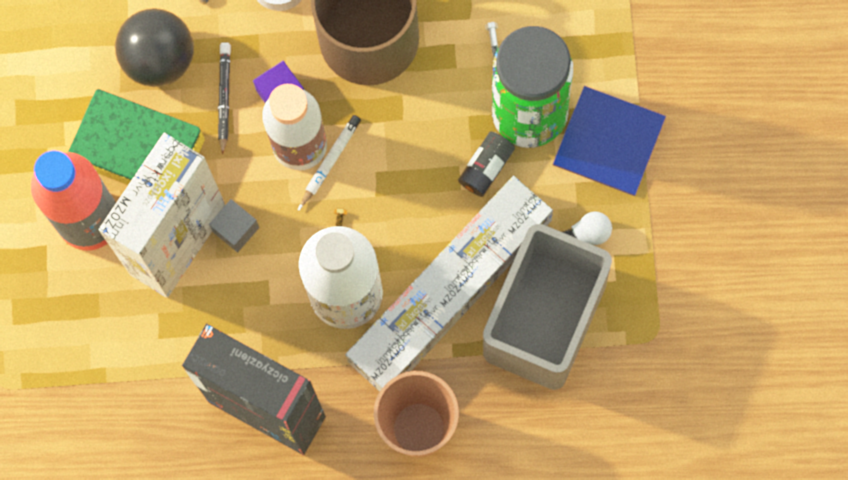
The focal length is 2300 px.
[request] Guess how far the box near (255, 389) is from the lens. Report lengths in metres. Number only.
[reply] 1.73
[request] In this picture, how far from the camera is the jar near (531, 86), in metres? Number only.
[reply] 1.81
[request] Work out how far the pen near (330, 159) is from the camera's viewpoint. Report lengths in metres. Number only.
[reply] 1.95
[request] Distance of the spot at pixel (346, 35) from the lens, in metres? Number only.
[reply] 1.98
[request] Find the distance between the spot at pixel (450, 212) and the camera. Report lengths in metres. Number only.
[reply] 1.94
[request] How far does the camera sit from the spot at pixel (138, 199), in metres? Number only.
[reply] 1.78
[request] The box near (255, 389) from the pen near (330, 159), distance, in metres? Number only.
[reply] 0.29
